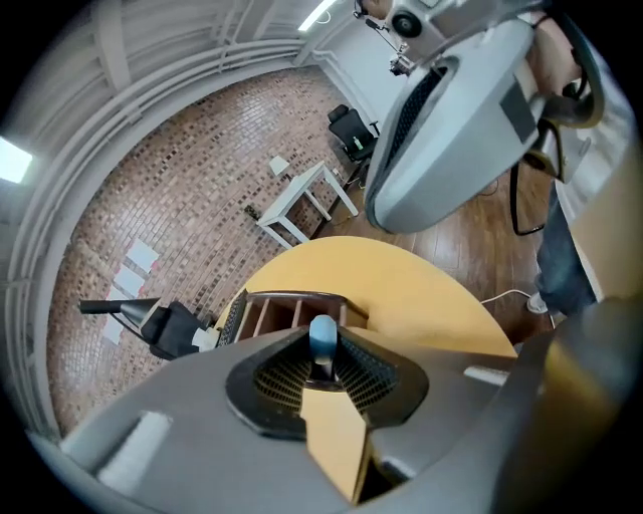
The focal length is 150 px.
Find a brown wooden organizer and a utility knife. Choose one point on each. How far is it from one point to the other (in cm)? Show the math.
Brown wooden organizer: at (290, 308), depth ≈ 21.9 cm
Utility knife: at (324, 339), depth ≈ 9.9 cm
Gap across the image ≈ 5.3 cm
Depth gap = 21.9 − 9.9 = 12.0 cm
Total distance = √(gap across the image² + depth gap²) = √(5.3² + 12.0²) = 13.1 cm
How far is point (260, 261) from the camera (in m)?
1.711
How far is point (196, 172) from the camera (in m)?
1.193
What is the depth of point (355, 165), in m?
2.726
